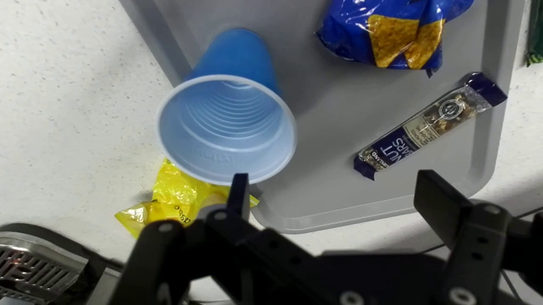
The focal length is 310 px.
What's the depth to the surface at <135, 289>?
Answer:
0.079 metres
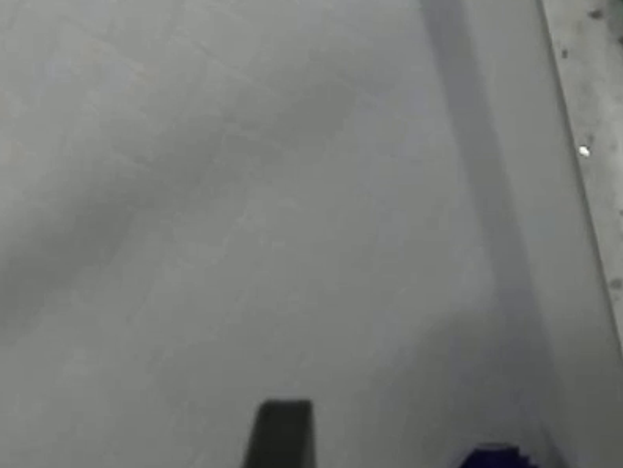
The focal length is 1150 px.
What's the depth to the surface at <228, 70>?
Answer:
0.207 metres
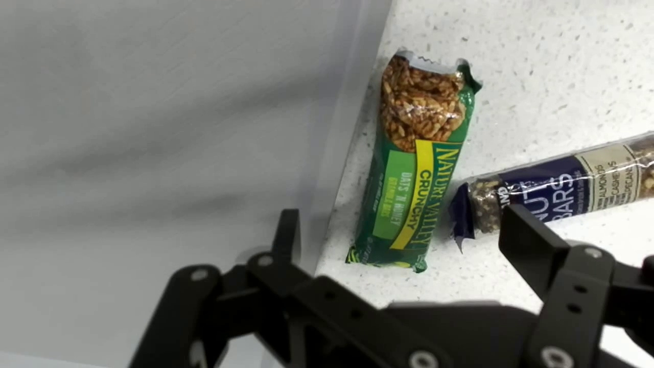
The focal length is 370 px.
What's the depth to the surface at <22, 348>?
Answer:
0.293 metres
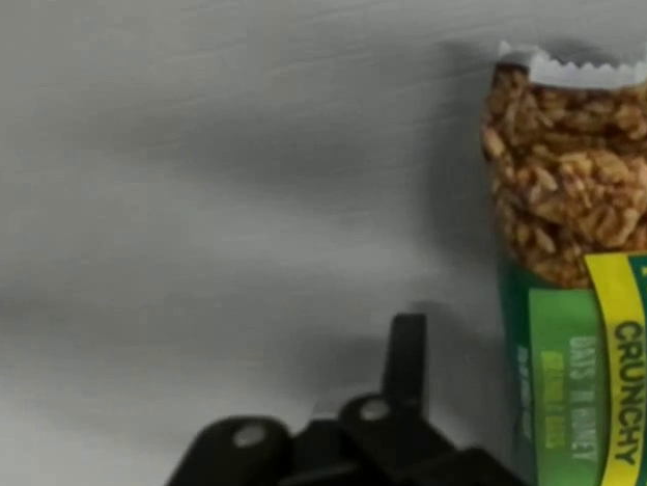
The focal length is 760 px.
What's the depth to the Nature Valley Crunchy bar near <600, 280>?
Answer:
0.137 metres
